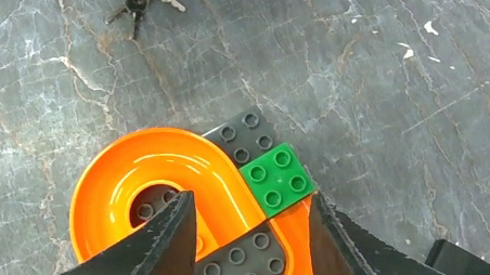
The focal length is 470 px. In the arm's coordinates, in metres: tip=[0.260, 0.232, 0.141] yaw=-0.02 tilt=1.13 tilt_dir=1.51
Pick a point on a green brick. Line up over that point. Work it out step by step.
Green brick: at (274, 174)
Going straight down, the gripper lands at: (240, 224)
Offset right in the image: about 0.018 m
Offset up in the image: about 0.026 m
Image right, in the arm's axes = (cos(yaw), sin(yaw)) = (cos(-0.02), sin(-0.02)) = (1.000, -0.020)
Image up, in the arm's axes = (-sin(yaw), cos(yaw)) = (0.020, 1.000)
Move = offset right * image right + offset up * image up = 0.018 * (1.000, -0.020) + 0.026 * (0.020, 1.000) = (0.019, 0.026) m
Target = tip + move = (0.260, 0.232) + (0.019, 0.026) = (0.279, 0.258) m
Distance to move = sqrt(0.019^2 + 0.026^2) = 0.032 m
Lined up to begin with (within 0.02 m)? 0.032 >= 0.02, so no
